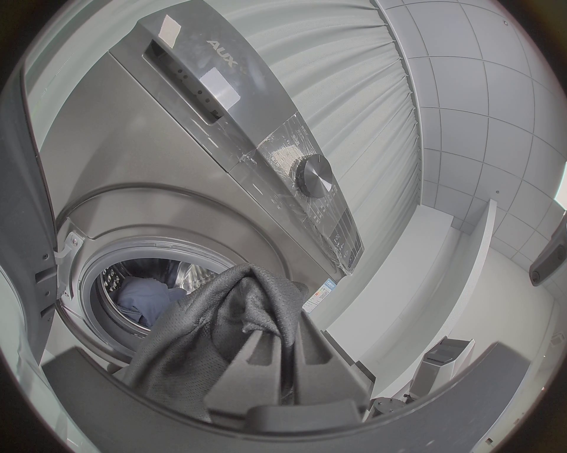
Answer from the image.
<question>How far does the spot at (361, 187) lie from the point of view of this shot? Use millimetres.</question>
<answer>Approximately 1124 millimetres.</answer>
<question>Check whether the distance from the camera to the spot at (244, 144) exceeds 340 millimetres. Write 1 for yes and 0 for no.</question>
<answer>0</answer>
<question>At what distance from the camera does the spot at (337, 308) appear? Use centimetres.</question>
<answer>189.7 centimetres, roughly.</answer>
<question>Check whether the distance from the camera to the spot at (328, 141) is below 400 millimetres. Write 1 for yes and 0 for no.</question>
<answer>0</answer>
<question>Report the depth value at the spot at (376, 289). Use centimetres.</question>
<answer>Its depth is about 198.4 centimetres.</answer>
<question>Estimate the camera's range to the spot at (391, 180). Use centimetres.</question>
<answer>Estimated at 134.1 centimetres.</answer>
